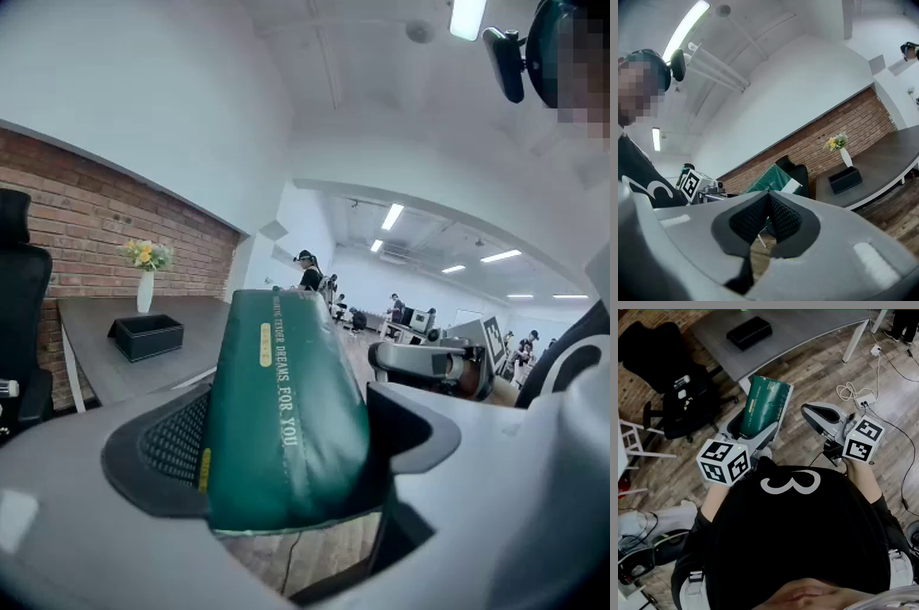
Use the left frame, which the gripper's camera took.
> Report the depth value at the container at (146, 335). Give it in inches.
16.0 in
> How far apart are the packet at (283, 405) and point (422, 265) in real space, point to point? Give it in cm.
665.1 cm
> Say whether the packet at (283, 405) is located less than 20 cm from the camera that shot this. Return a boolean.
true
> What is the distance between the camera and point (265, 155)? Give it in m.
1.342 m
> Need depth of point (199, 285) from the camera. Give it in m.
1.349 m
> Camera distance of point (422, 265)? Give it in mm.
5337 mm
